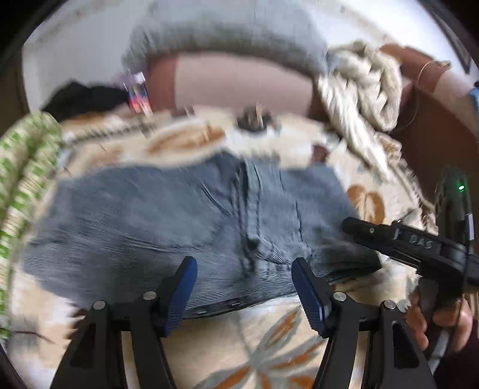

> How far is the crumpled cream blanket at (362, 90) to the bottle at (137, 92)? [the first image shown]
74.2 cm
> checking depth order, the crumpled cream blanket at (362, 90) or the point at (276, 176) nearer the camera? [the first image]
The point at (276, 176) is nearer the lens.
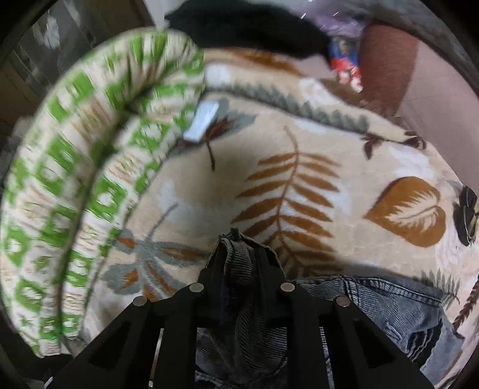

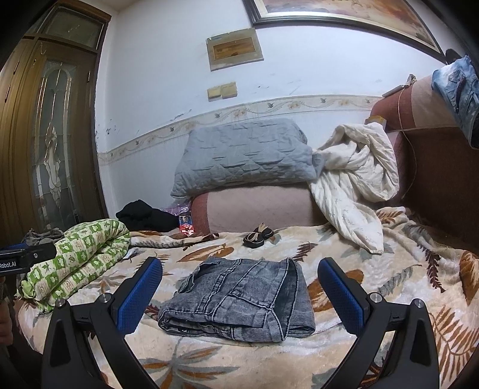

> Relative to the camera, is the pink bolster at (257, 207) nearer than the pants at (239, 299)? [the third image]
No.
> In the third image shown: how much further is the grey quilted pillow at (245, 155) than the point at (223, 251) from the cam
14.8 cm farther.
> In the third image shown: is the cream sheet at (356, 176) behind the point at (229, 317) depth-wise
Yes.
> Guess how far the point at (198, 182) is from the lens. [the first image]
24.8 cm from the camera.
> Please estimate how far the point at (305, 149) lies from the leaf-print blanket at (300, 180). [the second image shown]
Best guess: 4.2 cm.
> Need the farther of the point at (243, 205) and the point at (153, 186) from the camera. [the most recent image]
Farther: the point at (153, 186)
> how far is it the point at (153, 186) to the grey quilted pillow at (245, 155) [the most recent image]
Straight line: 71.7 cm.
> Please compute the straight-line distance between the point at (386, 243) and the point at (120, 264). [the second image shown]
That's roughly 30.9 cm.
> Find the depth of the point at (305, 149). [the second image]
It's roughly 19.8 cm from the lens.
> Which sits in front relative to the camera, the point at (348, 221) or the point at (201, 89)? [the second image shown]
The nearer one is the point at (348, 221).
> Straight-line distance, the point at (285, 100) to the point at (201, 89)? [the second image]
The distance is about 10.9 cm.
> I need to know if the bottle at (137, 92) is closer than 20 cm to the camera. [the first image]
No.
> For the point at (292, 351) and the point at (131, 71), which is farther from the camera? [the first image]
Looks like the point at (131, 71).
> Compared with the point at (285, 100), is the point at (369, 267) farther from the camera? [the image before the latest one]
No.
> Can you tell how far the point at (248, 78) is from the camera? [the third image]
I'd say 85.5 cm.
